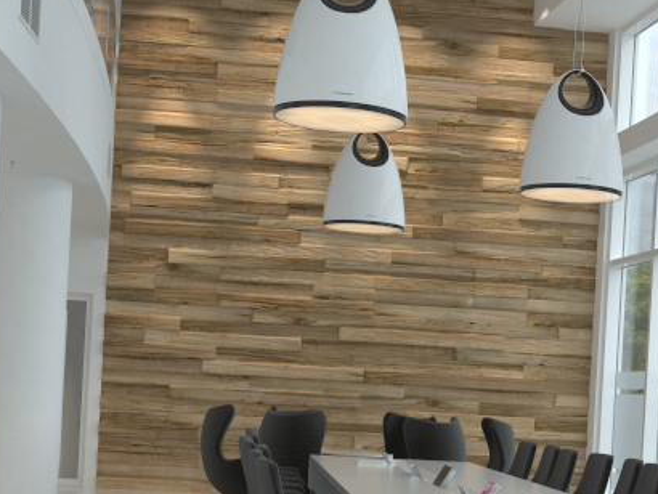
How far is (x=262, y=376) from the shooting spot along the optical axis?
17.9 meters

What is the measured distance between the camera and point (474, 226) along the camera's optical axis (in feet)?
59.7

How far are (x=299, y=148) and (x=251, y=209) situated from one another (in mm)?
981

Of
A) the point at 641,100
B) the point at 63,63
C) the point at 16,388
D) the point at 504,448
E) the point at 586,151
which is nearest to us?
the point at 63,63

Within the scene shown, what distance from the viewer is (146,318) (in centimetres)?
1795

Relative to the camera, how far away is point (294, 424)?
13.6m

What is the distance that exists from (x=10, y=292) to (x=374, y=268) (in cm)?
628

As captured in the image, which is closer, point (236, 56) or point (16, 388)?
point (16, 388)

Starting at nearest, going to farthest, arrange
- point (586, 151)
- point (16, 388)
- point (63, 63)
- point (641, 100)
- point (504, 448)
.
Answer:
1. point (63, 63)
2. point (586, 151)
3. point (16, 388)
4. point (504, 448)
5. point (641, 100)

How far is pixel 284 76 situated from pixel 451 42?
948 cm

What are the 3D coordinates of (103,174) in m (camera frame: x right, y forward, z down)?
(-2.11, 13.90, -0.67)

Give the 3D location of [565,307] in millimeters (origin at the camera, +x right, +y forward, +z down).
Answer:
(3031, 18107, 760)

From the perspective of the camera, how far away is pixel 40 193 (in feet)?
42.3

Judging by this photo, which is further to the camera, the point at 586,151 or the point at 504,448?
the point at 504,448

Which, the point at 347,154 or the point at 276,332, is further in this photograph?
the point at 276,332

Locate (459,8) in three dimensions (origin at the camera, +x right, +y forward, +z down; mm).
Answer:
(1679, 18463, -3005)

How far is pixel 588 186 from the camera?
1154 cm

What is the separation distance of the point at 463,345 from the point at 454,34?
3954mm

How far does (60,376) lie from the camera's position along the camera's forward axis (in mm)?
12980

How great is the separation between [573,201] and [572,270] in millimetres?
6028

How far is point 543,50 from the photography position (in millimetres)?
18440

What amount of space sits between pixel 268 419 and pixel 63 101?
14.8 ft

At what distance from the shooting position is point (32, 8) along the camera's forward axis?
9.09m
